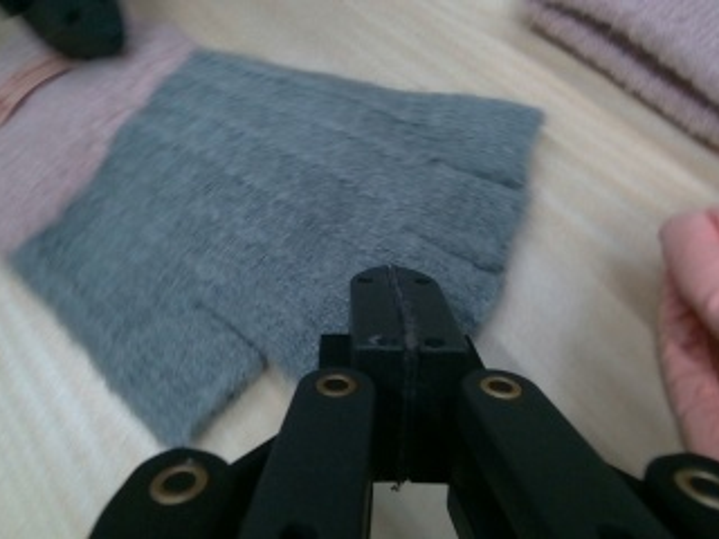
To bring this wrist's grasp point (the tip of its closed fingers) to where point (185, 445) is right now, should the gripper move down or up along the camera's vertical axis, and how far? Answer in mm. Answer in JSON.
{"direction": "down", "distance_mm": 32}

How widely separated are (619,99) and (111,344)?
154 mm

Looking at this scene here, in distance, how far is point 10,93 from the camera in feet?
0.49

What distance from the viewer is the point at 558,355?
4.56 inches

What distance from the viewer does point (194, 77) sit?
150 mm

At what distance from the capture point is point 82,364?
0.386ft

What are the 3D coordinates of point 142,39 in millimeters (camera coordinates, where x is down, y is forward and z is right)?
(-76, 157, -71)

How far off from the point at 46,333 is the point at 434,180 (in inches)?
4.12

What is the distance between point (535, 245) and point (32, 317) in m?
0.13

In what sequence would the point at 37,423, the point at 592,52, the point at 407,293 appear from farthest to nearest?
the point at 592,52
the point at 37,423
the point at 407,293

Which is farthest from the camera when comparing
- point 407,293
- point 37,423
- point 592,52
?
point 592,52

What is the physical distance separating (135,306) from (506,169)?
9.9cm

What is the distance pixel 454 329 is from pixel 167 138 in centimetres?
10.7

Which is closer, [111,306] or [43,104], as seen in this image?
[111,306]

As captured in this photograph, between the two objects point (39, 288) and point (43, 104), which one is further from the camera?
point (43, 104)

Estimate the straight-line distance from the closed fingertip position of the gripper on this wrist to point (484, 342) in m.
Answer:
0.03

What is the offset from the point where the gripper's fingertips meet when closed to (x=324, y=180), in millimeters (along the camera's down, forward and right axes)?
(-28, 3, -13)

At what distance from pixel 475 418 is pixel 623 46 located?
0.406ft

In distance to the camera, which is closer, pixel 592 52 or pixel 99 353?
pixel 99 353

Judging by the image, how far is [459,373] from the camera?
7.2 centimetres

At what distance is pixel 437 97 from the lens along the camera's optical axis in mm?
143

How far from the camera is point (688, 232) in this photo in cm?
9.7

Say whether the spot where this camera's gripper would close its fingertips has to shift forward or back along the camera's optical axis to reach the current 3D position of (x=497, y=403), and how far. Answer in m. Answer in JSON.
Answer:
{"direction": "back", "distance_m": 0.049}

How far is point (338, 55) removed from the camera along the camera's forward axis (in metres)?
0.15

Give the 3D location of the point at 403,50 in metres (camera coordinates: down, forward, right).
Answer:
(-0.068, 0.152, 0.014)

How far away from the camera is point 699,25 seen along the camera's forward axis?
12.6cm

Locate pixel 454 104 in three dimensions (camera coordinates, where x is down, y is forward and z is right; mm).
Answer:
(-47, 140, 27)
